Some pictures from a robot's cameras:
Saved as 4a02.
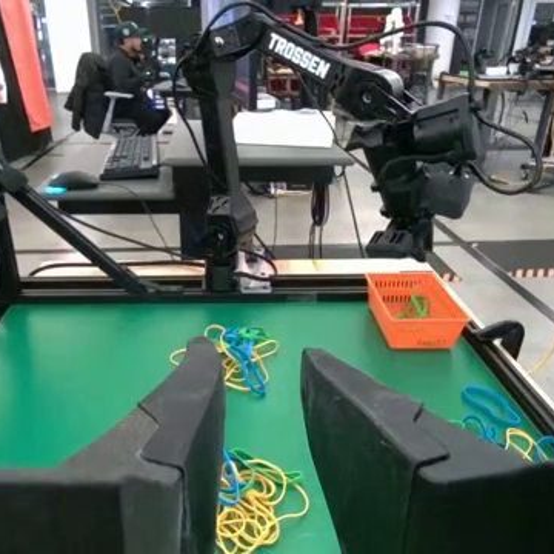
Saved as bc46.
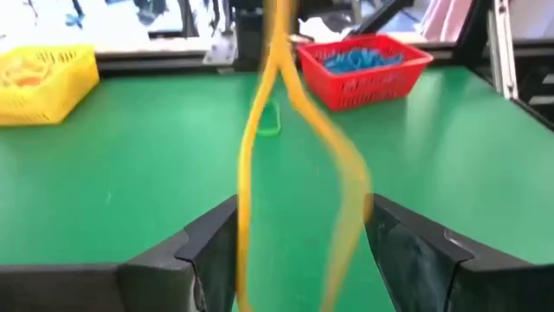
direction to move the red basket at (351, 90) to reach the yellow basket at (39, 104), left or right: left
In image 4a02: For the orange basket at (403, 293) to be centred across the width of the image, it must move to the left.
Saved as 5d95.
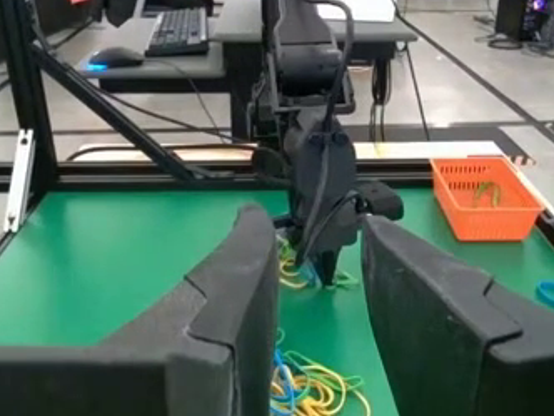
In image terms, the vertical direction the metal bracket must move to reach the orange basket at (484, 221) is down.
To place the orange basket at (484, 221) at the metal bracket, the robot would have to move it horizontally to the left in the image.
